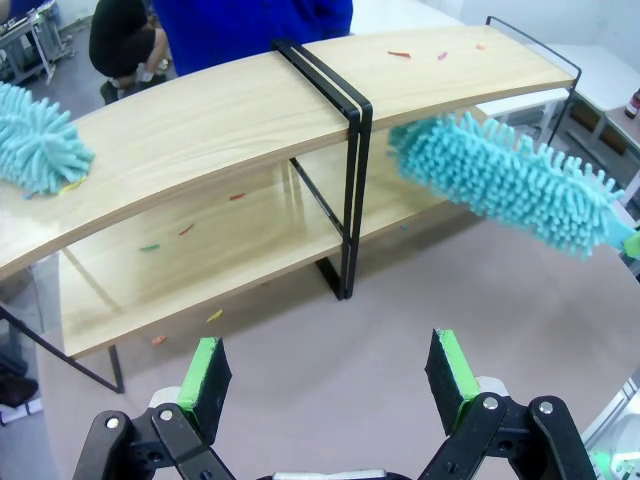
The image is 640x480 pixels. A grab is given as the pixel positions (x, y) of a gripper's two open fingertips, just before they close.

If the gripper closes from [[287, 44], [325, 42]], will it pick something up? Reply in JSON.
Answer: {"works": false, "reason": "finger_hits_object"}

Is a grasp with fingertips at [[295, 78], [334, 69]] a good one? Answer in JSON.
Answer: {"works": true}

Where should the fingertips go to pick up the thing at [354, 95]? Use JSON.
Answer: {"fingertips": [[292, 84], [341, 69]]}

